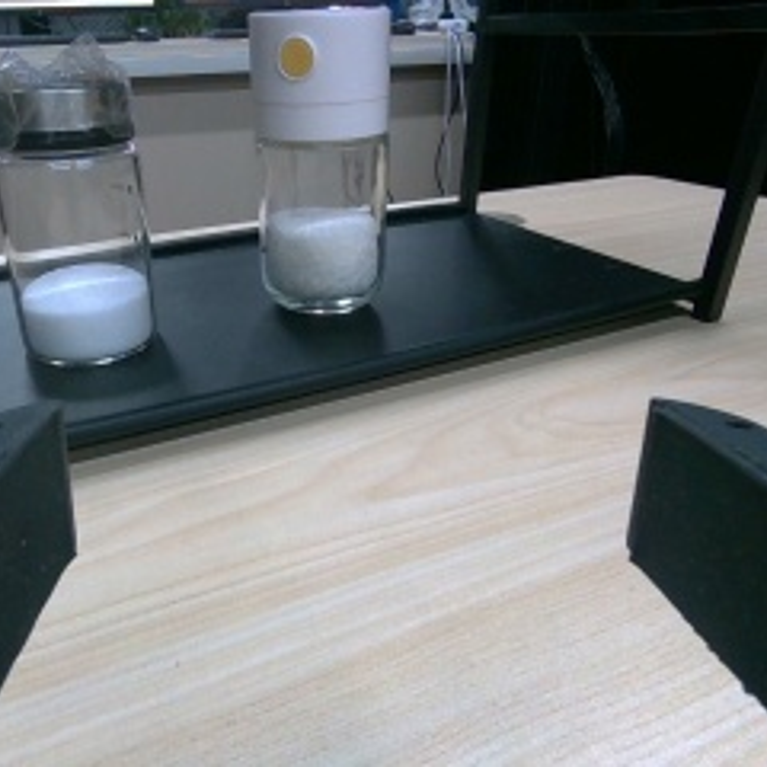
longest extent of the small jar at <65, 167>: 10.4 cm
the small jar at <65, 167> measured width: 5.2 cm
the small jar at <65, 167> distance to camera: 25.0 cm
